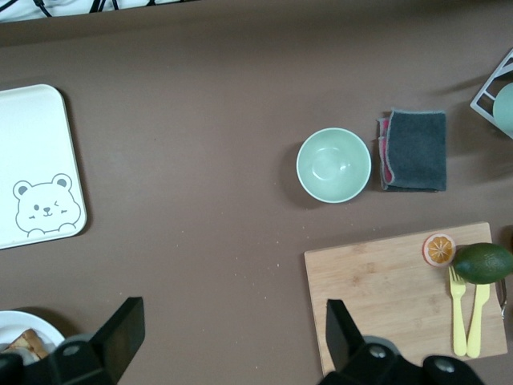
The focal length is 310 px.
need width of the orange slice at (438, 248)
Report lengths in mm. roughly 58 millimetres
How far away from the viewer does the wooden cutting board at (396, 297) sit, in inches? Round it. roughly 21 inches
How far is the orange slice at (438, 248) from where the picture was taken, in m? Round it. roughly 0.53 metres
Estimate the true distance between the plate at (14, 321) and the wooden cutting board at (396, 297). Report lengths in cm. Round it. roughly 66 centimetres
